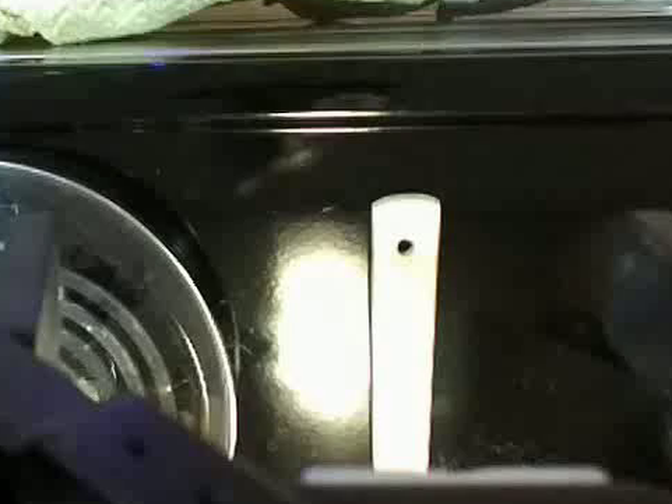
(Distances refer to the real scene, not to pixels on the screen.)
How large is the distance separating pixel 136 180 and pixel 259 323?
0.258 ft

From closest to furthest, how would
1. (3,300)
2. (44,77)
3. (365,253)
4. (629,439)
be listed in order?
(3,300) → (44,77) → (365,253) → (629,439)

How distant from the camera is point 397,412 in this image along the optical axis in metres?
0.437

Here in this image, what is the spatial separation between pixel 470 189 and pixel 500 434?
105mm

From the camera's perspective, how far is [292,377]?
0.440 metres

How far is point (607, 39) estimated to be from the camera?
420 mm

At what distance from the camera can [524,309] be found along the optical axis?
44.0cm

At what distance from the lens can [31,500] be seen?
95mm

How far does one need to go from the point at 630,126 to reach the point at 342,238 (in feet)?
0.391

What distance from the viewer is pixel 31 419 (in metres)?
0.098

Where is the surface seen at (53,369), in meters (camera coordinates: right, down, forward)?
(-0.031, 0.013, 0.111)

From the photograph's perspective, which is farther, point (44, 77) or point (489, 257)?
point (489, 257)

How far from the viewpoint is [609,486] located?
106 mm

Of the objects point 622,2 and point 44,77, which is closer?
point 44,77

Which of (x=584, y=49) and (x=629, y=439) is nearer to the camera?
(x=584, y=49)

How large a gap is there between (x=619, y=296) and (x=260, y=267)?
267mm

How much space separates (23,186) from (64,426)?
12.41 inches

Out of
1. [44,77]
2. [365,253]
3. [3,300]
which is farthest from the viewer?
[365,253]

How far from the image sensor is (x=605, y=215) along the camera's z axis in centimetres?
43.3

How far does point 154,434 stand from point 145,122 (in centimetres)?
32.6

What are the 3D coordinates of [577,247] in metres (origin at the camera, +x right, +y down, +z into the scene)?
(0.094, -0.003, 0.435)

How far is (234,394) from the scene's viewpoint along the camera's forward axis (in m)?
0.404

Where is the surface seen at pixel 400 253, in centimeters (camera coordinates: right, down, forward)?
(2.4, 0.0, 42.0)
